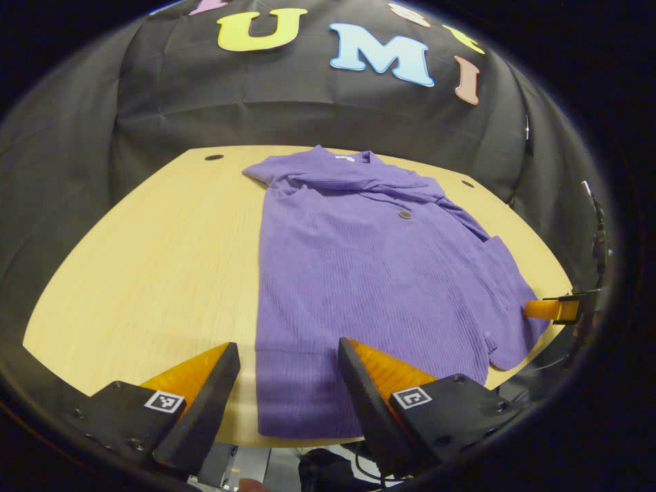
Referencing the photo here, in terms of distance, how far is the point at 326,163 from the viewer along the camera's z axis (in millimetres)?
456

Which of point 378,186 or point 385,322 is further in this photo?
point 378,186

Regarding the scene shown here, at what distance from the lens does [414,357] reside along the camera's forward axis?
0.178 m

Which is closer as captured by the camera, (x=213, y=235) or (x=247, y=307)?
(x=247, y=307)

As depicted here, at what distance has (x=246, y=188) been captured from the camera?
407mm

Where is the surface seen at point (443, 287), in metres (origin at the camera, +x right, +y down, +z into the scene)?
(0.155, 0.059, 0.255)

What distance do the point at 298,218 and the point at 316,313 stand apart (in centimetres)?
17.5

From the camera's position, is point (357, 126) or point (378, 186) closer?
point (378, 186)

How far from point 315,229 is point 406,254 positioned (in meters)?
0.136

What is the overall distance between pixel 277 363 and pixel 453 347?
7.27 inches

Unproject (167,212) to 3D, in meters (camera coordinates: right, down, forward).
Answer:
(-0.284, -0.072, 0.313)

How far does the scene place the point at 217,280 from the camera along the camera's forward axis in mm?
225

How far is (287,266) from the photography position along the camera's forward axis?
25.5 cm

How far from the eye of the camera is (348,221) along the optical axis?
33.2 cm

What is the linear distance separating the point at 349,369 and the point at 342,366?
20 millimetres

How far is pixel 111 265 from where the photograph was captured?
196mm

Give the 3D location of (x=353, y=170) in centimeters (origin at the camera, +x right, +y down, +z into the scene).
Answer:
(6.2, -18.7, 45.6)

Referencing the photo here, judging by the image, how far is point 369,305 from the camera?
225 millimetres

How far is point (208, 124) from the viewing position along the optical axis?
624 mm

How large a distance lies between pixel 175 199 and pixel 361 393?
1.491ft

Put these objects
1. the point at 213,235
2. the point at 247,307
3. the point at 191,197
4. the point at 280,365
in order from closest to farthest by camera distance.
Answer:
the point at 280,365 < the point at 247,307 < the point at 213,235 < the point at 191,197

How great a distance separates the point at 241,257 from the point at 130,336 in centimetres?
17.8

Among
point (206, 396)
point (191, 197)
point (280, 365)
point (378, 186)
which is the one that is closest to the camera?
point (206, 396)
